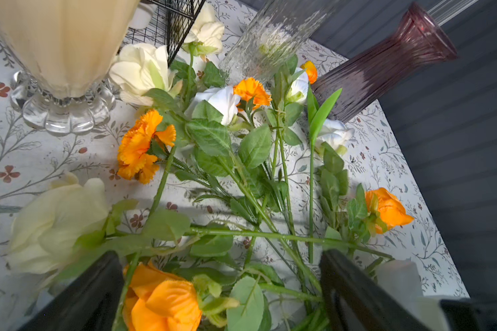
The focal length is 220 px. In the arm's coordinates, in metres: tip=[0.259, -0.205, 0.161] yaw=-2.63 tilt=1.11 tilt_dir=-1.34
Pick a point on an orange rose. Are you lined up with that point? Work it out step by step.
Orange rose: pixel (161, 301)
Spot straight below the gripper: (152, 272)
Offset right in the picture ≈ 0.005 m
Offset up in the picture ≈ -0.016 m
Picture right, in the arm's axes = (cos(yaw), sin(yaw)) = (cos(-2.63), sin(-2.63)) = (-0.872, -0.490)
Picture up, in the arm's axes = (-sin(yaw), cos(yaw)) = (0.490, -0.872)
Move = offset right × picture right + offset up × picture up = 0.005 × (-0.872, -0.490) + (-0.016) × (0.490, -0.872) = (-0.012, 0.012) m
New position = tip + move = (0.259, -0.205) + (-0.012, 0.012) = (0.247, -0.193) m
Distance to move = √((-0.012)² + 0.012²) = 0.017 m
Lined up (within 0.02 m)? 0.017 < 0.02, so yes
